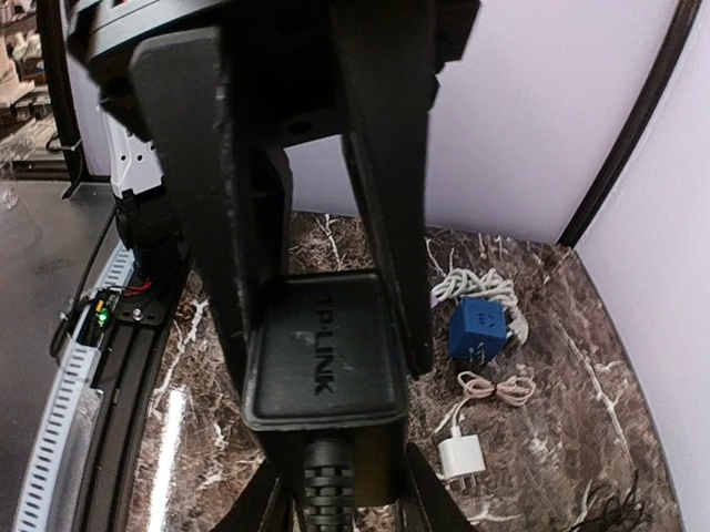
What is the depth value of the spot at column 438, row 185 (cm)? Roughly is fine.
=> 65
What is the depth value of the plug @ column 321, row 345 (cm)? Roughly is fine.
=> 6
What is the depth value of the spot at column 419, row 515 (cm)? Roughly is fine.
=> 6
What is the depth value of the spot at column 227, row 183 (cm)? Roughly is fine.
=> 6
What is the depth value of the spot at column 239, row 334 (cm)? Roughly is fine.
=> 7
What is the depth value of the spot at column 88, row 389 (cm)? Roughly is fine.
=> 35
